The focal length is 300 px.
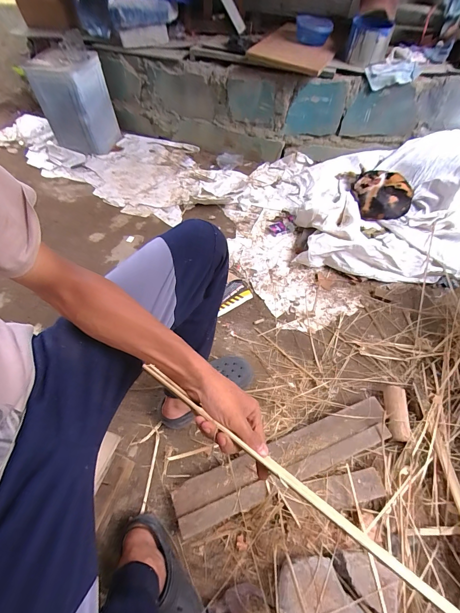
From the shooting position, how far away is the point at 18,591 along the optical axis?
1.032ft

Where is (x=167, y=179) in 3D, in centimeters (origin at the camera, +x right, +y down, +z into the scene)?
(-29.0, -58.5, 136.3)

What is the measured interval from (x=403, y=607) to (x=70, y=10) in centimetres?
224.7

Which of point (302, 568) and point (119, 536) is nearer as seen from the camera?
point (302, 568)

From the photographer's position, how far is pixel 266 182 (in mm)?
1383

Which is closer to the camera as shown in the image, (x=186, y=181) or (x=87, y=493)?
(x=87, y=493)

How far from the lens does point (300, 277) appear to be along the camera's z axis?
1072mm

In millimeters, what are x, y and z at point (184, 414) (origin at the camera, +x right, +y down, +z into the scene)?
(-116, 273, 746)

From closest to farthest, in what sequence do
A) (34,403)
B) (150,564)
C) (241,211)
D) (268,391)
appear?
(34,403), (150,564), (268,391), (241,211)

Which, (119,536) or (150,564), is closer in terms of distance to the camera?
(150,564)

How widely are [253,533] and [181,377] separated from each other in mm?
503

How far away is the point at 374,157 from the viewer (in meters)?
1.331

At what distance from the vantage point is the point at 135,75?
4.458 ft

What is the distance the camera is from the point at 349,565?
0.583 meters

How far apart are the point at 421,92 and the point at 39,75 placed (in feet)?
5.041

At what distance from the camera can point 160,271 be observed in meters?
0.487

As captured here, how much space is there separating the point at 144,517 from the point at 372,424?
0.581m

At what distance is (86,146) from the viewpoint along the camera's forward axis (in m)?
1.401

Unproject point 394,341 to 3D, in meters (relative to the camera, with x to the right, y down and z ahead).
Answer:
(0.509, 0.109, 0.916)

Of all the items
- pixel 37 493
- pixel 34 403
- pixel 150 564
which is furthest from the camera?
pixel 150 564

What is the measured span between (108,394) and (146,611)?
0.327 m

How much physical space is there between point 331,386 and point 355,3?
1648 mm

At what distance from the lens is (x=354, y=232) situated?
106.7 cm
